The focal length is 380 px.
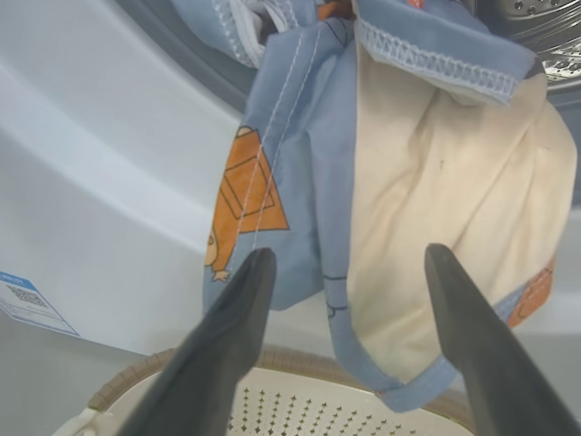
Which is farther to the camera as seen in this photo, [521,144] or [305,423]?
[305,423]

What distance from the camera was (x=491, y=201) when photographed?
10.8 centimetres

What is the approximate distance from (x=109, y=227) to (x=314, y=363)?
0.156 metres

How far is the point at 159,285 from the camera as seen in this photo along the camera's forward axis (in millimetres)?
234

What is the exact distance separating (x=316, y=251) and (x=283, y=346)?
155 mm

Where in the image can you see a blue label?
[12, 296]

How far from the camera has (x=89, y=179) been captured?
0.607 feet

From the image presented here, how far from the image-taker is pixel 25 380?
37.2 cm

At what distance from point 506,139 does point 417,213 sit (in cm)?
3.7

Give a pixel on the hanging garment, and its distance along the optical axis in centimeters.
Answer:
[345,258], 11.8 centimeters

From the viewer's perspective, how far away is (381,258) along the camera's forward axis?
0.117 meters

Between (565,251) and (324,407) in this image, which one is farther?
(324,407)

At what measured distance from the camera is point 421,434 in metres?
0.261

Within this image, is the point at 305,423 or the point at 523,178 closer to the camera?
the point at 523,178

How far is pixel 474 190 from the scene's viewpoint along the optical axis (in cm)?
11.0

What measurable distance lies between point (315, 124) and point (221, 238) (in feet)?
0.152

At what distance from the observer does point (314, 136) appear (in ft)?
0.372

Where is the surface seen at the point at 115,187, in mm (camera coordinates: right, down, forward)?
(-78, -14, 187)

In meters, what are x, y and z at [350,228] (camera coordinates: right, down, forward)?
(0.018, 0.003, 0.115)
